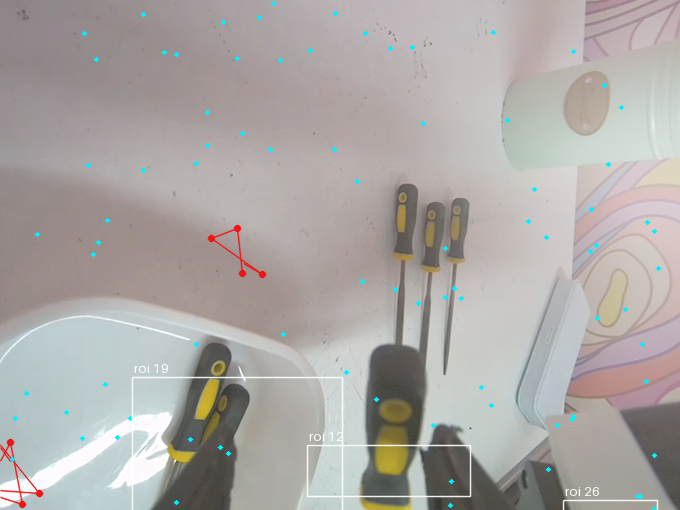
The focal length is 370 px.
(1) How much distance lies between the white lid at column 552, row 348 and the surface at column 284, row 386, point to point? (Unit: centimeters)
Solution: About 44.7 cm
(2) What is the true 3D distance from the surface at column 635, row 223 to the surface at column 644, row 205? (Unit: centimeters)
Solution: About 3.0 cm
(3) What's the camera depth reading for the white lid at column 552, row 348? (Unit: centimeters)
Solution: About 51.8 cm
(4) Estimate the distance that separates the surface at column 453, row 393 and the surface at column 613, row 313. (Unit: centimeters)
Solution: About 40.8 cm
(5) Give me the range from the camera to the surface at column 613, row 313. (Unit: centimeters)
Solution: About 63.2 cm
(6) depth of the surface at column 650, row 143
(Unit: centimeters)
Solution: About 34.7 cm
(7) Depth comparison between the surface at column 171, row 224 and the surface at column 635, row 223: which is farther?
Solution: The surface at column 635, row 223
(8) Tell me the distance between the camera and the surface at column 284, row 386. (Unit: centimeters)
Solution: About 21.5 cm
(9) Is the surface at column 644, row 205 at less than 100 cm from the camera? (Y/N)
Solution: Y
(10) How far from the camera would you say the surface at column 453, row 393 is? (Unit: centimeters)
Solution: About 40.8 cm
